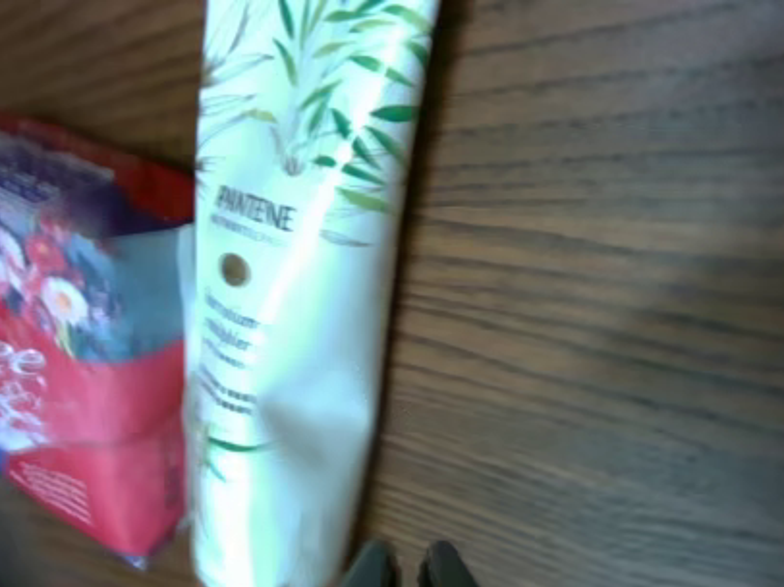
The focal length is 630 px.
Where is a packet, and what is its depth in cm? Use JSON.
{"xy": [28, 221], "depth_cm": 16.2}
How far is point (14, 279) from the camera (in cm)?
17.0
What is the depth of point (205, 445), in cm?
17.2
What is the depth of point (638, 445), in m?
0.15
